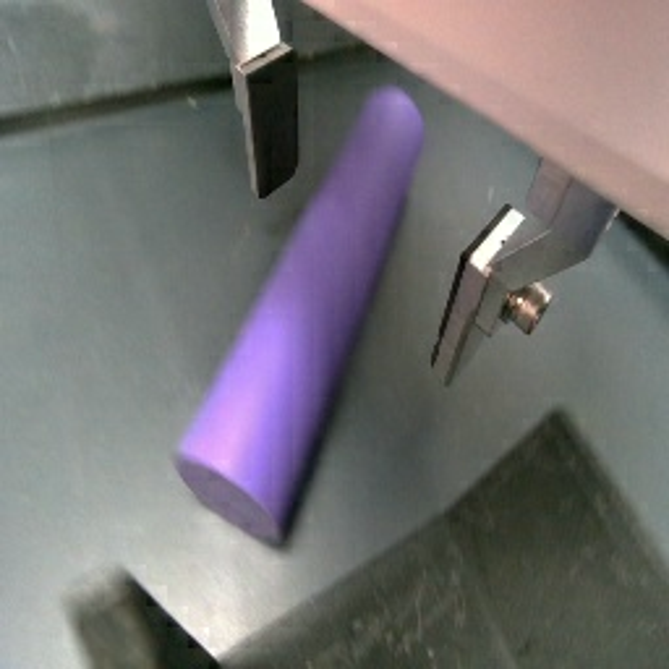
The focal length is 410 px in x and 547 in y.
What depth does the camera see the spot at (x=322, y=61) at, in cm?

24.9 centimeters

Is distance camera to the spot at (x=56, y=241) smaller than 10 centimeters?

no

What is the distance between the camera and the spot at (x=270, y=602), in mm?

115 millimeters

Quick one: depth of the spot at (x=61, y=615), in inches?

4.4 inches

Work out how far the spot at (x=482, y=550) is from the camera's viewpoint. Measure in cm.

11.5 centimeters

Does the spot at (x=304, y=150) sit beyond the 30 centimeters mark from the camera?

no

